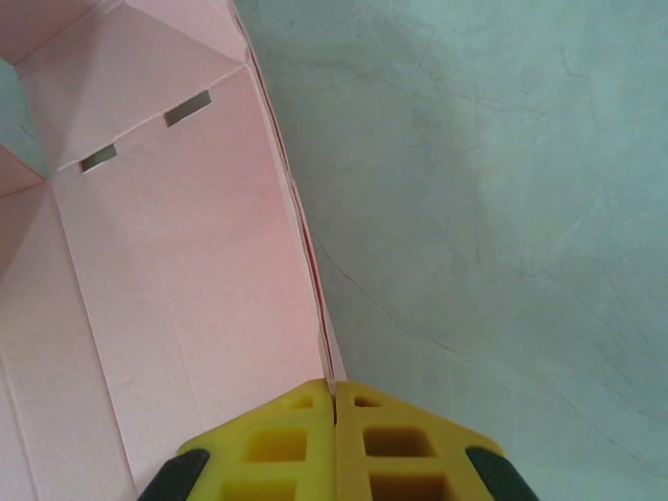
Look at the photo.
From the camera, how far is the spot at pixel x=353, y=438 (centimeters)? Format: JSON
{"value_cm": 6.6}
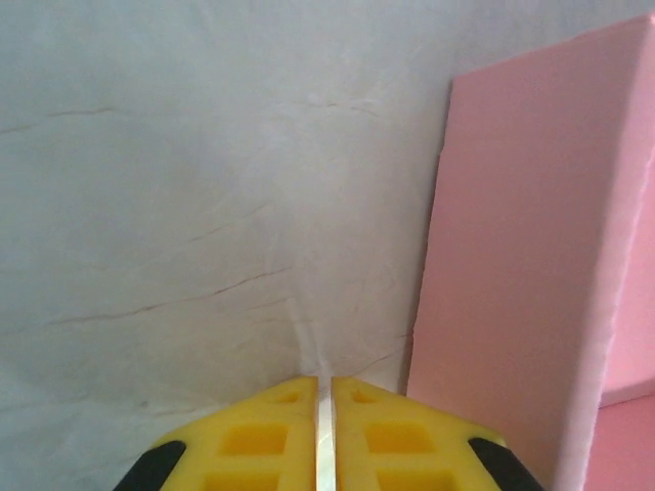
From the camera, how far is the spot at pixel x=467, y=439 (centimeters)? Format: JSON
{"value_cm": 6.3}
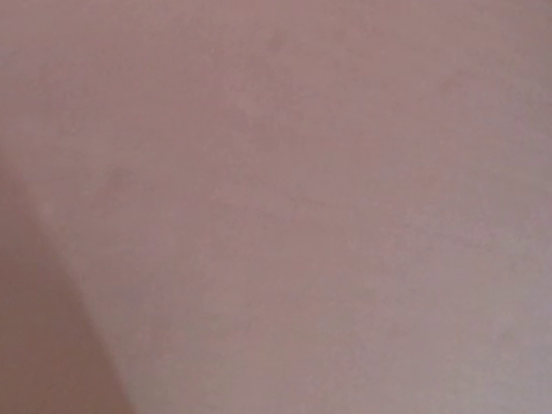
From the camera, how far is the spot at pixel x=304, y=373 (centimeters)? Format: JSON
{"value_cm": 10.9}
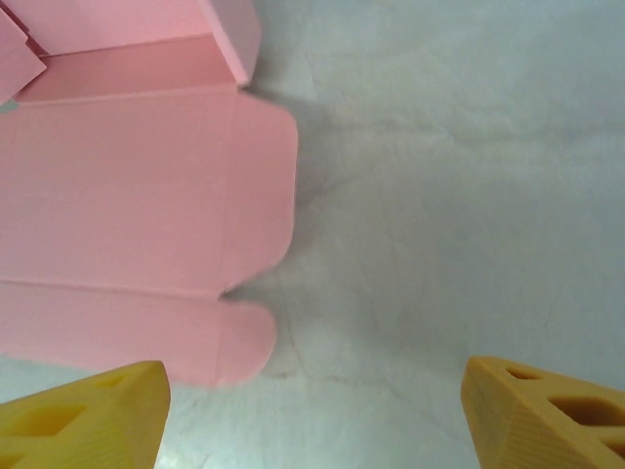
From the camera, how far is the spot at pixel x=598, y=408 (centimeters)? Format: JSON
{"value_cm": 6.9}
